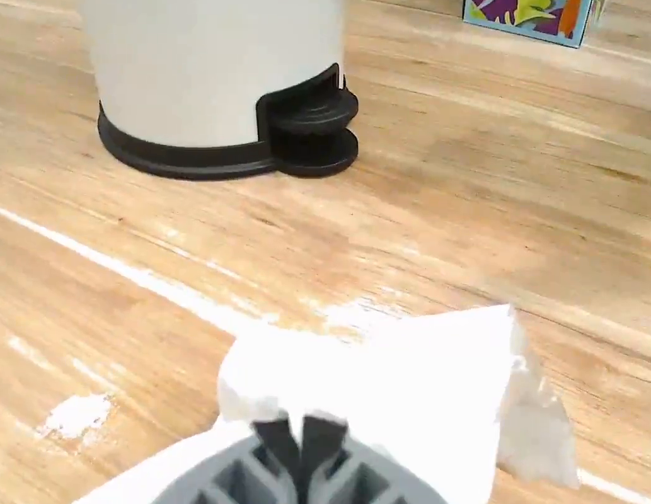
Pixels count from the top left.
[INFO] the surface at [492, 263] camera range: 32.4 centimeters
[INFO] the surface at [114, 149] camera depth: 39.8 centimeters
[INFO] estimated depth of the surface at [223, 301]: 30.2 centimeters
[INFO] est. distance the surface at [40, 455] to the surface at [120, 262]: 11.7 centimeters
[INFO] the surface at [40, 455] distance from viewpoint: 23.6 centimeters
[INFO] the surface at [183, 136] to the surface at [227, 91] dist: 4.1 centimeters
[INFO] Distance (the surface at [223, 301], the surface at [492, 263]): 14.2 centimeters
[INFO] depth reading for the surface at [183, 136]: 36.9 centimeters
